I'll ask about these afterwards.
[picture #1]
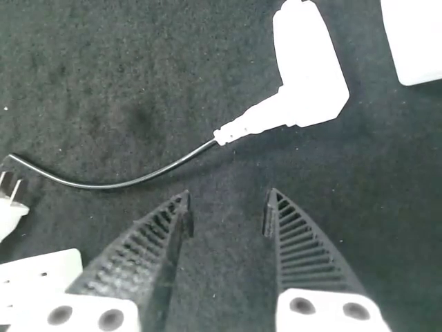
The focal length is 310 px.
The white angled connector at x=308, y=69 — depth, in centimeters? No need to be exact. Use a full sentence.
The white angled connector at x=308, y=69 appears at a camera distance of 13 centimeters.

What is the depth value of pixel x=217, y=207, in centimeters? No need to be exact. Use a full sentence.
The picture puts pixel x=217, y=207 at a depth of 16 centimeters.

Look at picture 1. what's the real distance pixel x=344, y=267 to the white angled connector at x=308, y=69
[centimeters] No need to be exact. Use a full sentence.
As the crow flies, pixel x=344, y=267 to the white angled connector at x=308, y=69 is 8 centimeters.

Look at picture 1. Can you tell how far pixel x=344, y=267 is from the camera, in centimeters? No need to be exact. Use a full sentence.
Pixel x=344, y=267 is at a depth of 9 centimeters.

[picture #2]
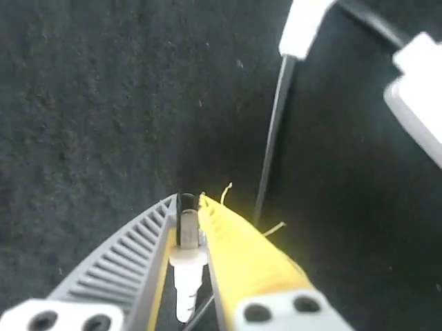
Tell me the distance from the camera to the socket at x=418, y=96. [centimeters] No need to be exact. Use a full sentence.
Looking through the camera, the socket at x=418, y=96 is about 10 centimeters away.

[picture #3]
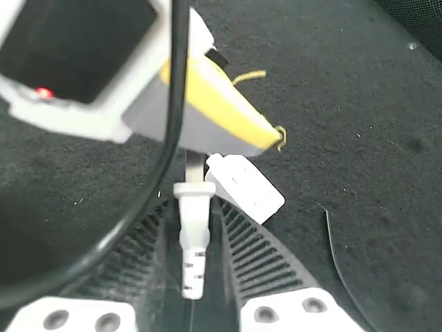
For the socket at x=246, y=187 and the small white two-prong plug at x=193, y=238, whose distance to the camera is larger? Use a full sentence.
From the camera's viewpoint, the farther of the socket at x=246, y=187 and the small white two-prong plug at x=193, y=238 is the socket.

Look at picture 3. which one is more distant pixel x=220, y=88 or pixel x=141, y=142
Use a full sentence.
Of pixel x=220, y=88 and pixel x=141, y=142, the one farther from the camera is pixel x=141, y=142.

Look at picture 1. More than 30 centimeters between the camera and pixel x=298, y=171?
no

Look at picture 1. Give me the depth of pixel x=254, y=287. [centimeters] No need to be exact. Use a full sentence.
Pixel x=254, y=287 appears at a camera distance of 15 centimeters.

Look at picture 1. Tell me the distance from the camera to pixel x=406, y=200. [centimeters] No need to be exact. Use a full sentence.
Pixel x=406, y=200 is at a depth of 14 centimeters.

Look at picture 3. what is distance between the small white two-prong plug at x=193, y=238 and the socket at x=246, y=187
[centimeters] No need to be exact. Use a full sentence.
Between the small white two-prong plug at x=193, y=238 and the socket at x=246, y=187, the distance is 9 centimeters.

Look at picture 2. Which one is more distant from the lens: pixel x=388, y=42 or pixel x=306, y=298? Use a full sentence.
Measured from the camera, the farther of pixel x=388, y=42 and pixel x=306, y=298 is pixel x=388, y=42.

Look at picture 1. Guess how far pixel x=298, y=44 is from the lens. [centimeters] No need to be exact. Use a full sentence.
Seen from the camera, pixel x=298, y=44 lies at a depth of 14 centimeters.

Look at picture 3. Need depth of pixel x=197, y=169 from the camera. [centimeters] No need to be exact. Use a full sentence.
From the lens, pixel x=197, y=169 is about 13 centimeters away.

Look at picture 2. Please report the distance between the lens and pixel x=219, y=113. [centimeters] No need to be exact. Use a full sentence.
Pixel x=219, y=113 is at a depth of 12 centimeters.

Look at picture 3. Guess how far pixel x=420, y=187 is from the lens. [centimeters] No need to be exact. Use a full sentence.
The range from the camera to pixel x=420, y=187 is 26 centimeters.

